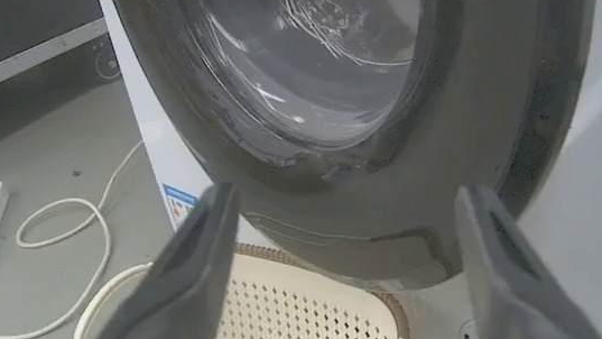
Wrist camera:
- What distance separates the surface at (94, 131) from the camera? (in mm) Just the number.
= 1239
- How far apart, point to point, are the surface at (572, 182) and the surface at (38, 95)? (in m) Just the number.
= 1.401
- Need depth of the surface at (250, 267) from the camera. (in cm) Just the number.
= 62.2
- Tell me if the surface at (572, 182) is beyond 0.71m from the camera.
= no
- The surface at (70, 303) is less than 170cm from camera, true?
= yes
